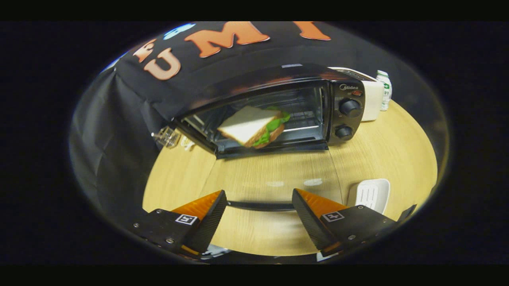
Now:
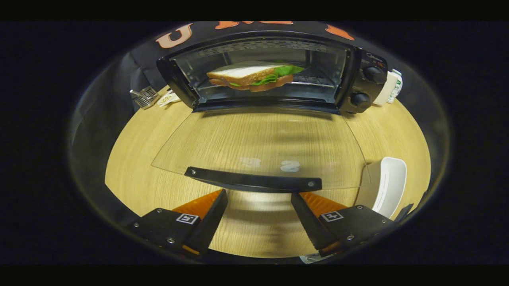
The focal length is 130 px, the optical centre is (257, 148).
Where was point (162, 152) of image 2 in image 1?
[198, 189]
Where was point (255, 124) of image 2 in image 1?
[265, 165]
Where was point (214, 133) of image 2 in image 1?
[236, 174]
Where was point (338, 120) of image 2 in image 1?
[329, 151]
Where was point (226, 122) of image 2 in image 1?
[243, 164]
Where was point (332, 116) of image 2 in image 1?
[323, 150]
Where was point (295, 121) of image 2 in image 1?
[294, 158]
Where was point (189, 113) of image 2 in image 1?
[214, 159]
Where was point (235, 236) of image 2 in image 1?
[259, 244]
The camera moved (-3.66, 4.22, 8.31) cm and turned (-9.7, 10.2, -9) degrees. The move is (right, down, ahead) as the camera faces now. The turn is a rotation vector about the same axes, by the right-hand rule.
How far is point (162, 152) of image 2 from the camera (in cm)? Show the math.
Same point in image 1: (198, 189)
Lens distortion: too large to triangulate
Depth ≈ 25.1 cm
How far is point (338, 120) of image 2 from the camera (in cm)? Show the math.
Same point in image 1: (329, 151)
Lens distortion: too large to triangulate
Depth ≈ 21.3 cm
